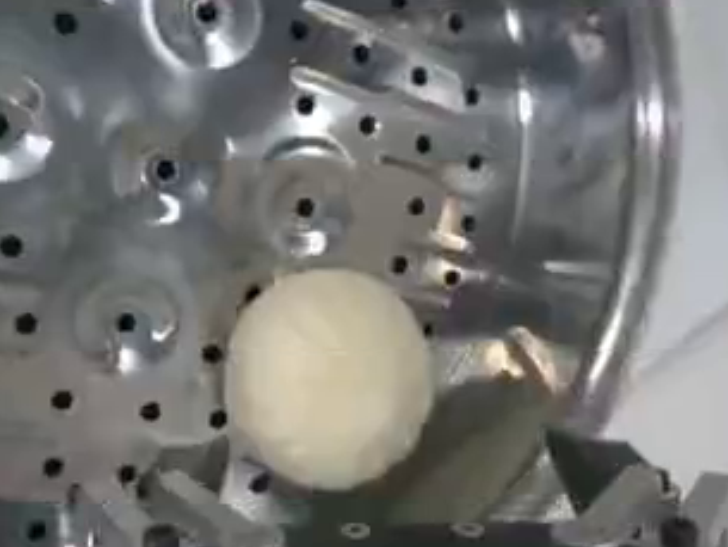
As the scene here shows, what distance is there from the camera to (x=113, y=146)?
0.24 meters

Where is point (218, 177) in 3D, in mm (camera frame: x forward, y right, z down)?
(257, -48, -31)

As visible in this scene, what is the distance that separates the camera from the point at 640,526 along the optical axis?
0.438 feet

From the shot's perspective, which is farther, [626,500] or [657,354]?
[657,354]

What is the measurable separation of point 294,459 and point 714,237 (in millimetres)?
437

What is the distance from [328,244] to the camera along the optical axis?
27.6 cm

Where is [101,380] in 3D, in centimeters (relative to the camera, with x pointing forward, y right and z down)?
(25.3, -8.6, 3.5)

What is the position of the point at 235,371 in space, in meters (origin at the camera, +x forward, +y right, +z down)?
(0.256, -0.042, 0.032)

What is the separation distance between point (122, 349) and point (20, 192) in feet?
0.19

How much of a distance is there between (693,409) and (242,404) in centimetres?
38.2

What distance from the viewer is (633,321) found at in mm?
248

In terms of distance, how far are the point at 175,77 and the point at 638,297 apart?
0.532 ft

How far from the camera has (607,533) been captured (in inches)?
5.14

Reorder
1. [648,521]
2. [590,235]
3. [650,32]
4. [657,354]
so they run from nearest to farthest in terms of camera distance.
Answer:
[648,521], [650,32], [590,235], [657,354]

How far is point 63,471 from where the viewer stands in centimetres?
25.2

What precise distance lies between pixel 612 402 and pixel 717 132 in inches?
14.99

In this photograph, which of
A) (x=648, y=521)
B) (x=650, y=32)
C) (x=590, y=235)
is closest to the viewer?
(x=648, y=521)

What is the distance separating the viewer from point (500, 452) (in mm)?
261

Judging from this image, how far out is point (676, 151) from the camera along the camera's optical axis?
24.1 centimetres

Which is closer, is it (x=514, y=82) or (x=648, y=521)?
(x=648, y=521)

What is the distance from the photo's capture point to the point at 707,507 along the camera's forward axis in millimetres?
135

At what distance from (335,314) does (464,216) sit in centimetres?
7.1
